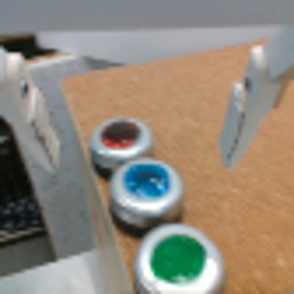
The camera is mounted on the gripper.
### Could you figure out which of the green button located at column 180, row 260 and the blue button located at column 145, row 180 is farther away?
blue button

